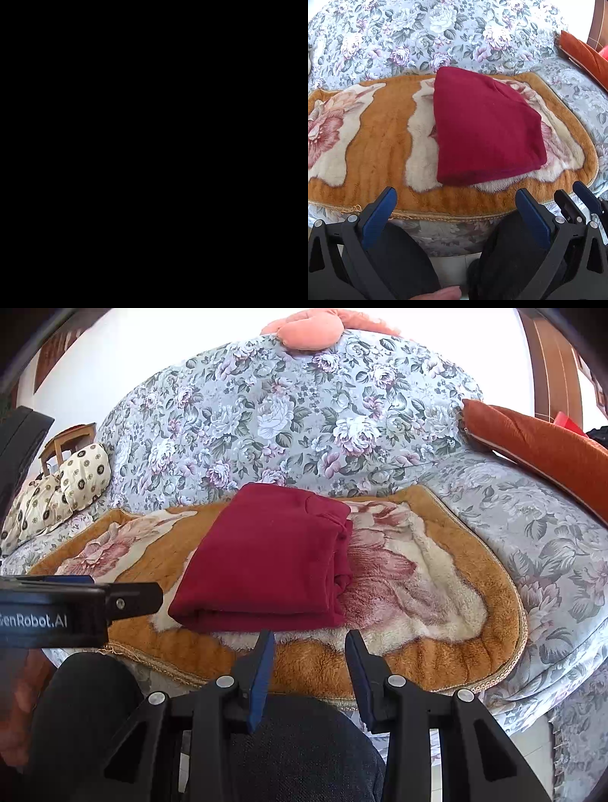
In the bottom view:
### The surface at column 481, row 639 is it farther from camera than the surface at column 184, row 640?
no

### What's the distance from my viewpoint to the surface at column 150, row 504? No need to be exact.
618 millimeters

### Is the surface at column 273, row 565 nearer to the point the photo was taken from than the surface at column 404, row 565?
yes

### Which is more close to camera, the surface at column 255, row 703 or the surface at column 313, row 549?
the surface at column 255, row 703

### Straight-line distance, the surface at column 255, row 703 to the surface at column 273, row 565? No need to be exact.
151 millimeters

